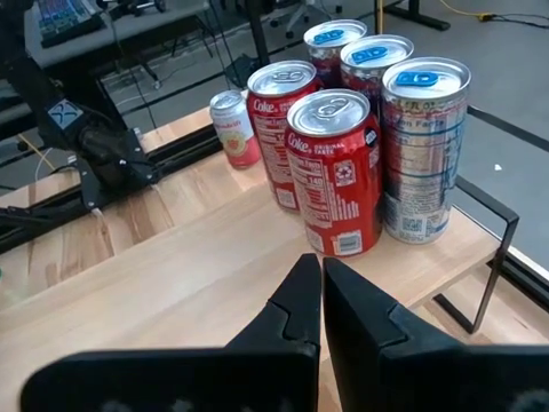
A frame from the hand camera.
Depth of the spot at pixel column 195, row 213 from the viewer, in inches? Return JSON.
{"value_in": 24}

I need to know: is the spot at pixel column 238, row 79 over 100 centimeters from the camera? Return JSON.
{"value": true}

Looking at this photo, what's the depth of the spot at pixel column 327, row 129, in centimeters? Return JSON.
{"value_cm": 23}

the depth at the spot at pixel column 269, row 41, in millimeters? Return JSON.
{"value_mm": 3225}

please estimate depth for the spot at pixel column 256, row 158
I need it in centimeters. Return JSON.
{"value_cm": 66}

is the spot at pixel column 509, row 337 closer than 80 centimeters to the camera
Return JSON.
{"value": true}

